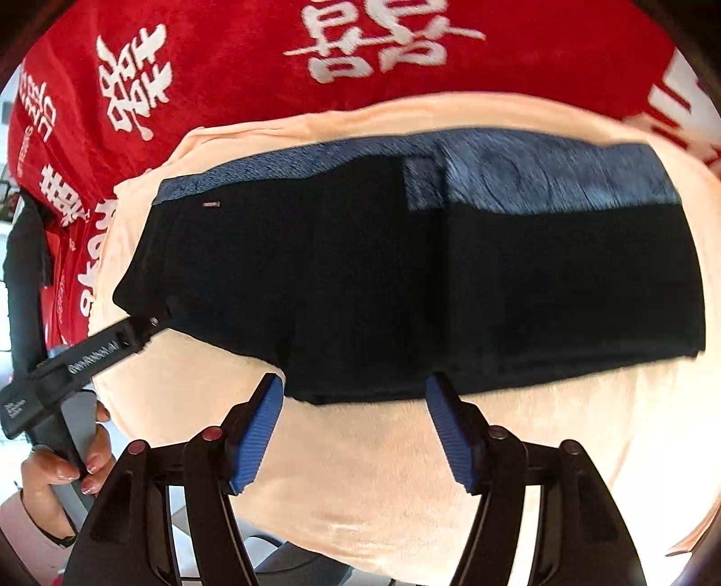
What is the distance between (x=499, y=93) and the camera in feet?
0.56

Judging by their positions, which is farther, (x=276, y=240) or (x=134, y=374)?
(x=134, y=374)

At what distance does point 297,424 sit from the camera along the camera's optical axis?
0.21 meters

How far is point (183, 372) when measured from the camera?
0.844ft

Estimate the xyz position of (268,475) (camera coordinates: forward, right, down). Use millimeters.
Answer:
(215, -80, 156)

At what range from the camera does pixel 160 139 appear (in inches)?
11.34

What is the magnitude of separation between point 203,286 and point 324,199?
13.9cm

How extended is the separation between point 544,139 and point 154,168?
1.830ft

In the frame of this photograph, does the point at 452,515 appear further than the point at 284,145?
No

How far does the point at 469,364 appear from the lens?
5.11 inches

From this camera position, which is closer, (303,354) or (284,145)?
(303,354)

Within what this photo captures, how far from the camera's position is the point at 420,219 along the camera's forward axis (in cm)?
16.8

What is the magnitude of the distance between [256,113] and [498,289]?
0.33 meters

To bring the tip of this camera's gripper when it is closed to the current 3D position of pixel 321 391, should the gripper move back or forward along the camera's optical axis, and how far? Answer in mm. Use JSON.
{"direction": "forward", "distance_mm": 42}

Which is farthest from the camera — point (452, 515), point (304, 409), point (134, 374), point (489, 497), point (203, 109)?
point (134, 374)

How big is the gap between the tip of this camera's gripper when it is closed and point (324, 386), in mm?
48

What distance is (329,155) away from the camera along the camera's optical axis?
0.22 meters

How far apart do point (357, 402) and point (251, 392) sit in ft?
0.36

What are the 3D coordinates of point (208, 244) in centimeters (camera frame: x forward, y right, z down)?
(24.1, -14.3, -6.3)

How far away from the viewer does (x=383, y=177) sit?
7.36 inches

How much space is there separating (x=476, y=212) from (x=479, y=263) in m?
0.03

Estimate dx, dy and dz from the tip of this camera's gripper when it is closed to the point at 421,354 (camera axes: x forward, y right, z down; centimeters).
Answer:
(1.3, 3.4, -1.2)

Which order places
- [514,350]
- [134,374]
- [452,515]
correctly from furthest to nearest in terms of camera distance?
[134,374] → [452,515] → [514,350]

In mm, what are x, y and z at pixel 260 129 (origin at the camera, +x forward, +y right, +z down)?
(275, -115, -219)

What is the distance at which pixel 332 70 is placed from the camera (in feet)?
0.61

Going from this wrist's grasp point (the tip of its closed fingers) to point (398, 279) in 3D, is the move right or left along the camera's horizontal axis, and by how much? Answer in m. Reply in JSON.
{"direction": "right", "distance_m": 0.026}

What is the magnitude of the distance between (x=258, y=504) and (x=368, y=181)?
1.038ft
